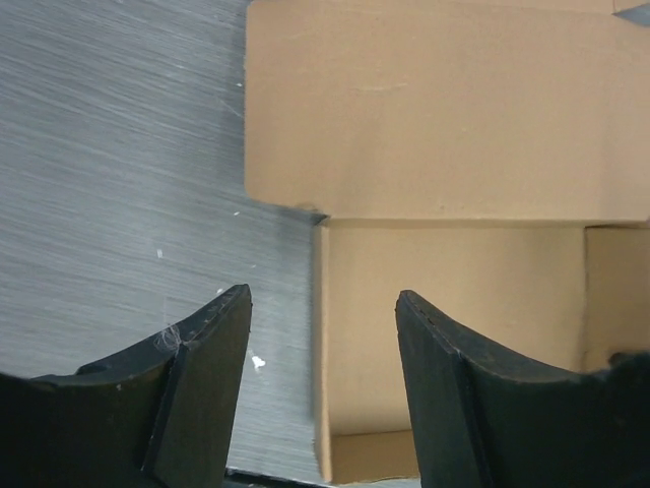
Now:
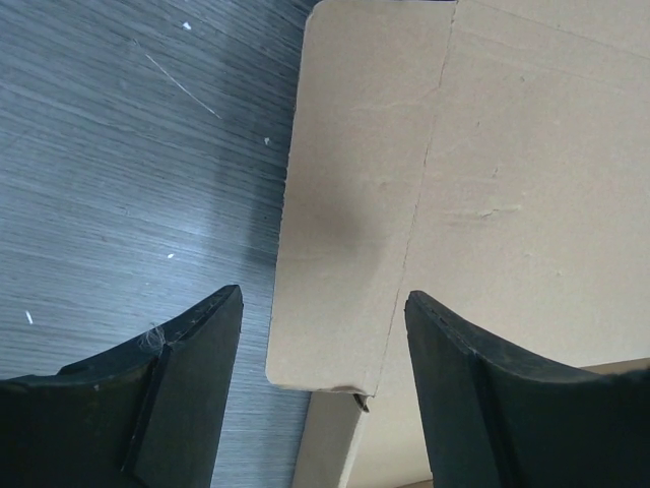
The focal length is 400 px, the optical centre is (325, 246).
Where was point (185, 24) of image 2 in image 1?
[238, 84]
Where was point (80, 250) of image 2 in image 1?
[187, 210]
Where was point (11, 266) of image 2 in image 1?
[153, 220]
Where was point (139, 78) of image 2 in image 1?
[217, 112]
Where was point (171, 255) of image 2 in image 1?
[236, 213]
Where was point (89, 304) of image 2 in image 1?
[190, 246]
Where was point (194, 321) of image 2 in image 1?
on the gripper
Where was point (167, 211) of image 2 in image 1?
[233, 185]
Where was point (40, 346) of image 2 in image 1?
[163, 274]
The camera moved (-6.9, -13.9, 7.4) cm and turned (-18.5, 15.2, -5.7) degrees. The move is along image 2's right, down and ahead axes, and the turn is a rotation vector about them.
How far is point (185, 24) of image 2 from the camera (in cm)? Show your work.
In image 1: (238, 84)
Lens distortion: small
With the camera's turn undone = (238, 84) rotated by (18.5, -15.2, 5.7) degrees = (110, -147)
Shift in y = -147 − 24 = -171 px
Pixels from centre = -147 − 246 = -393 px
Depth = (focal length × move down − pixels from centre × move ahead) ÷ shift = (400 × (-13.9) − (-393) × 7.4) ÷ (-171) = (-5560 − (-2908.2)) ÷ (-171) = -2651.8 ÷ (-171) = 15.5 cm
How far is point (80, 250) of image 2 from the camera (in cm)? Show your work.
In image 1: (187, 210)
Lens distortion: small
With the camera's turn undone = (187, 210) rotated by (18.5, -15.2, 5.7) degrees = (42, 29)
Shift in y = 29 − 250 = -221 px
Pixels from centre = 29 − 246 = -217 px
Depth = (focal length × move down − pixels from centre × move ahead) ÷ shift = (400 × (-13.9) − (-217) × 7.4) ÷ (-221) = (-5560 − (-1605.8)) ÷ (-221) = -3954.2 ÷ (-221) = 17.9 cm
